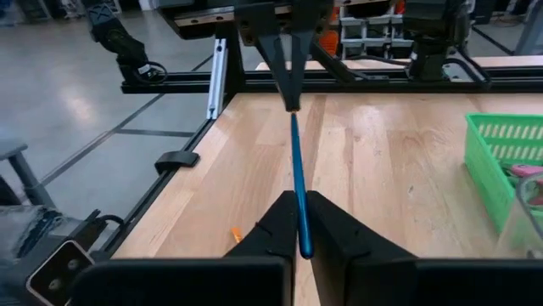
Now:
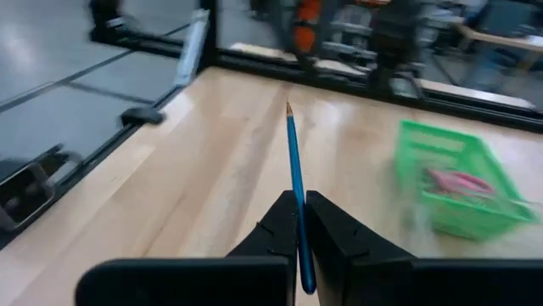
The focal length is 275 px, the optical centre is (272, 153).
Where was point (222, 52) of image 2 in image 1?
[247, 76]
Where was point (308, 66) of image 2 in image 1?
[339, 72]
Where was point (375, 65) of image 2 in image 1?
[414, 54]
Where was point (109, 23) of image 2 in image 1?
[139, 71]
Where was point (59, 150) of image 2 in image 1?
[99, 214]
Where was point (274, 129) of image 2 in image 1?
[315, 150]
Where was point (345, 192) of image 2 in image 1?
[413, 214]
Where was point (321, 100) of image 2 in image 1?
[362, 106]
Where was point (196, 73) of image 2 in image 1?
[224, 103]
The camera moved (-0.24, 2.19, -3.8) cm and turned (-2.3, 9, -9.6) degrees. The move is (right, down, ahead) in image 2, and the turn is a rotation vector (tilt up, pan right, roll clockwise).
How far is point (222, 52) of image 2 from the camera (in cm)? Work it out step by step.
Match in image 1: (247, 76)
Lens distortion: small
Corrected for the turn = (247, 76) rotated by (2.3, -9, 9.6) degrees = (217, 55)
Shift in x = 217 - 222 = -5 px, too small to triangulate
Estimated depth ≈ 62.5 cm
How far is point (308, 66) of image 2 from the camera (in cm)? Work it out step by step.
Match in image 1: (339, 72)
Lens distortion: small
Corrected for the turn = (339, 72) rotated by (2.3, -9, 9.6) degrees = (308, 71)
Shift in y = 71 - 66 = 5 px, too small to triangulate
Estimated depth ≈ 55.4 cm
